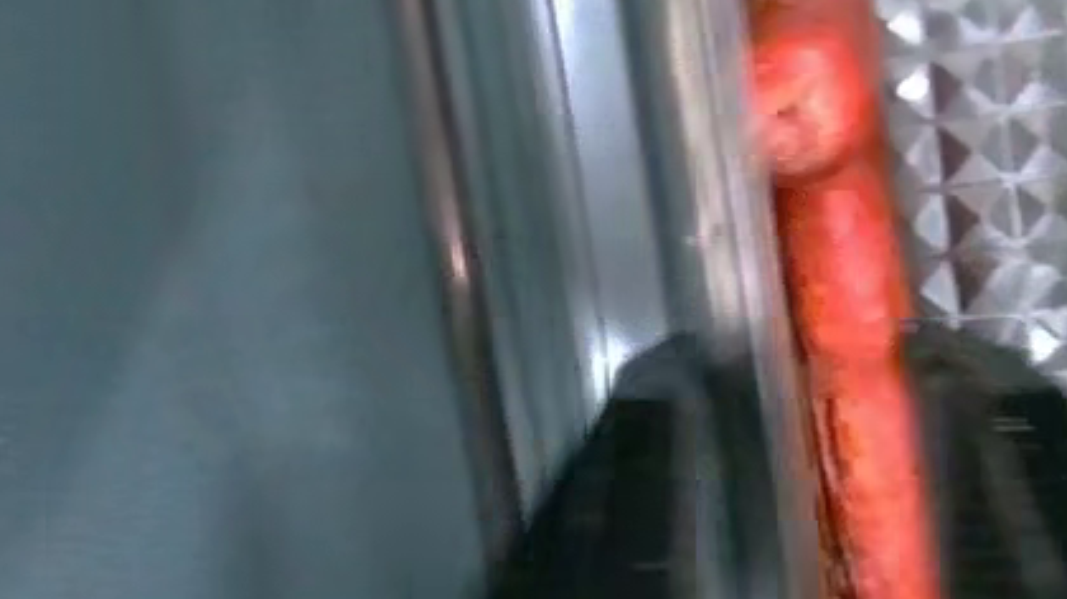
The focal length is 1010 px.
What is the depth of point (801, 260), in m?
0.096
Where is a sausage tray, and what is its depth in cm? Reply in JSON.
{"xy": [712, 178], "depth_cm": 9.0}
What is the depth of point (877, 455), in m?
0.098
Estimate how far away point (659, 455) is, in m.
0.078
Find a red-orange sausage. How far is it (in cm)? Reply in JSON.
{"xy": [847, 354], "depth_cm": 9.7}
